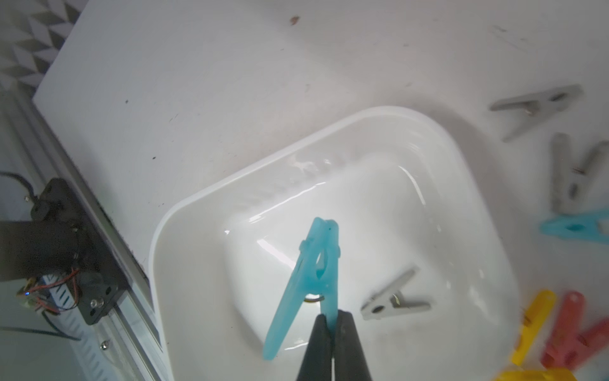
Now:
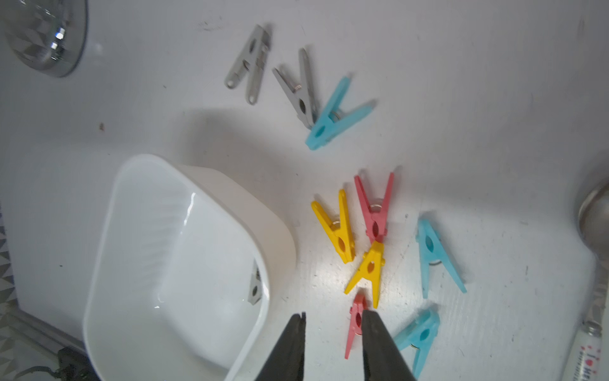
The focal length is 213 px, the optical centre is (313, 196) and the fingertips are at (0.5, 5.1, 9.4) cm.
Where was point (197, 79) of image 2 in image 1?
[454, 70]
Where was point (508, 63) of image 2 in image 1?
out of view
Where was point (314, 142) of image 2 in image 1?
[559, 231]
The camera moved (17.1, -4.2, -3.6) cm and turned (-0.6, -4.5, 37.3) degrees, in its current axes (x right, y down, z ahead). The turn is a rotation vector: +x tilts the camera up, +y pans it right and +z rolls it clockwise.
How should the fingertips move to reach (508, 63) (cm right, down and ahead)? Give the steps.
Same point in image 1: out of view, so can't triangulate
Estimated depth ≈ 13.5 cm
Right of the camera ≈ 12.3 cm
Down from the camera ≈ -7.9 cm
From the fingertips = (right, down, depth) - fingertips = (12.3, -7.9, 13.5) - (0.5, 5.1, 9.4) = (11.8, -13.0, 4.1) cm
Between the fingers? no
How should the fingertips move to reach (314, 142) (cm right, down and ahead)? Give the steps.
Same point in image 1: (559, 231)
Lens distortion: small
Without the rotation = (559, 231) rotated by (0.6, 4.5, -37.3) degrees = (568, 54)
Disparity in x = 568 - 314 = 254 px
Pixels from centre = 568 - 313 = 255 px
Depth = (focal length × move right - pixels from centre × move ahead) / disparity = (213 × 17.1 - 255 × (-3.6)) / 254 = (3642.3 - (-918)) / 254 = 4560.3 / 254 = 18.0 cm
Right of the camera ≈ 0.1 cm
Down from the camera ≈ -4.3 cm
From the fingertips = (right, down, depth) - fingertips = (0.1, -4.3, 18.0) - (0.5, 5.1, 9.4) = (-0.4, -9.4, 8.6) cm
Between the fingers? no
